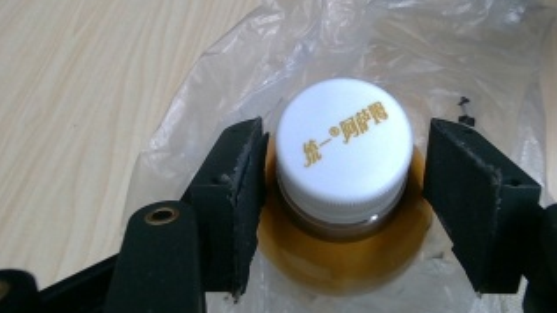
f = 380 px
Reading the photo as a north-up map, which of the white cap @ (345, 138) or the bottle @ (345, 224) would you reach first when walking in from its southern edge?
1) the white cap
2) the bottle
2
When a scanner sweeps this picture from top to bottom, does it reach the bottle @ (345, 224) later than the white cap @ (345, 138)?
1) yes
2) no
1
